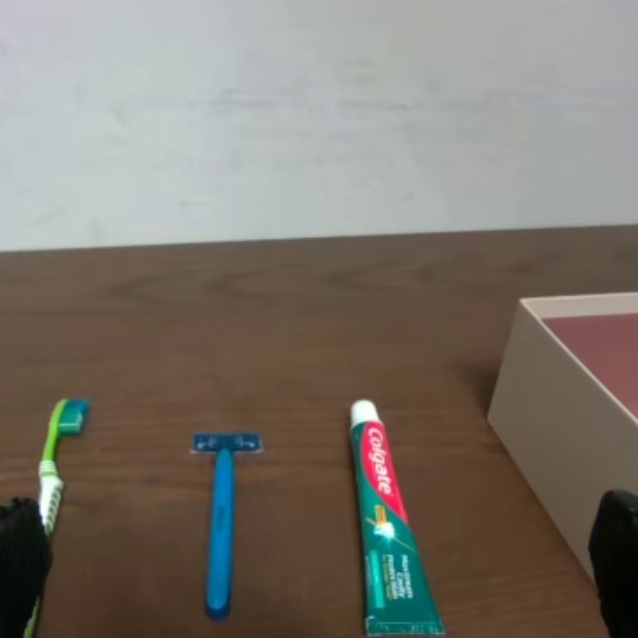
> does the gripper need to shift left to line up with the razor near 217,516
Yes
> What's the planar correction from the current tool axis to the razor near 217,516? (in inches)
1.8 inches to the left, 5.7 inches down
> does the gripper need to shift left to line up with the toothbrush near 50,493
Yes
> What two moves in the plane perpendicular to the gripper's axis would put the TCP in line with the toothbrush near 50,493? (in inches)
5.4 inches to the left, 5.7 inches down
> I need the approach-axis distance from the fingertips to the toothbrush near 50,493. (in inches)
6.4 inches
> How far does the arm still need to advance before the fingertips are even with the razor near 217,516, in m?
0.145 metres
